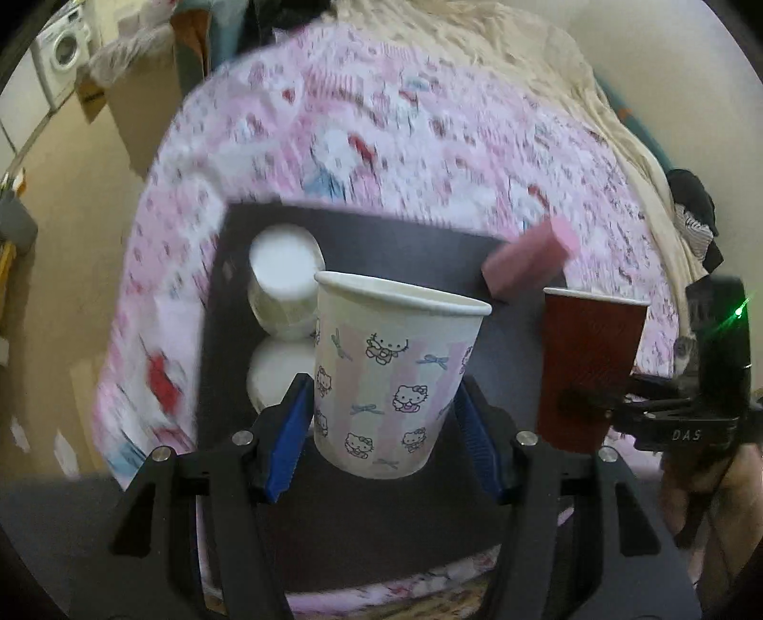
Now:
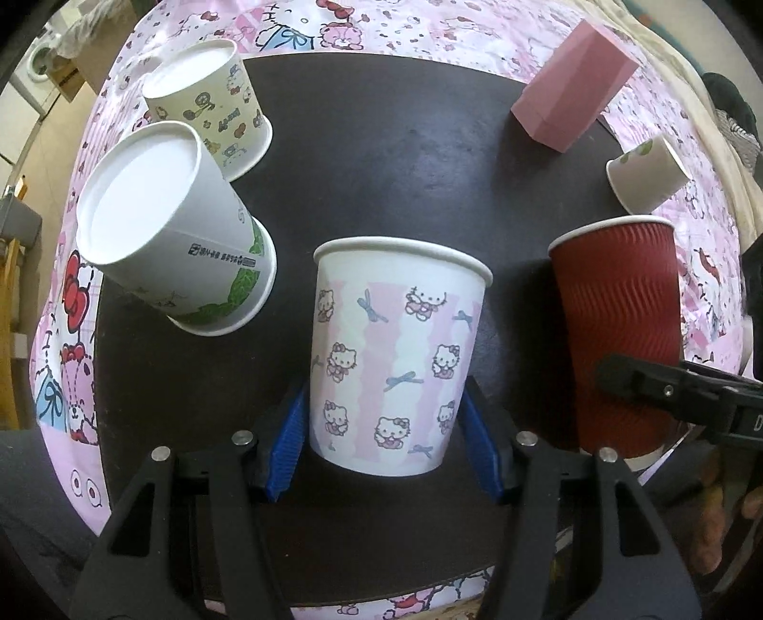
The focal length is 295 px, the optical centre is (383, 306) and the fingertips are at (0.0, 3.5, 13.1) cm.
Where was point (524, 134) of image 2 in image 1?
[488, 292]
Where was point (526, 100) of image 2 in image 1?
[492, 269]
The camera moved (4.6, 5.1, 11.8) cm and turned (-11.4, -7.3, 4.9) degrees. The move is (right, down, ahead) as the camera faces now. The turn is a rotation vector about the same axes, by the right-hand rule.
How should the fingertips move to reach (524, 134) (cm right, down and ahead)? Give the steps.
In image 1: (488, 292)
Lens distortion: too large to triangulate
Depth by eye ≈ 19.7 cm
Right of the camera ≈ 12.0 cm
Down from the camera ≈ -14.6 cm
From the fingertips = (right, down, depth) − fingertips = (12.0, -14.6, 19.7) − (0.0, 3.5, 13.1) = (12.0, -18.1, 6.6) cm
Between the fingers? no
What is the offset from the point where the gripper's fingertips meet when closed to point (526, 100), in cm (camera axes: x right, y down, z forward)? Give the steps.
In image 1: (492, 269)
Lens distortion: too large to triangulate
Depth by eye ≈ 18.0 cm
Right of the camera ≈ 12.0 cm
Down from the camera ≈ -17.2 cm
From the fingertips = (right, down, depth) − fingertips = (12.0, -17.2, 18.0) − (0.0, 3.5, 13.1) = (12.0, -20.7, 4.9) cm
Between the fingers? no
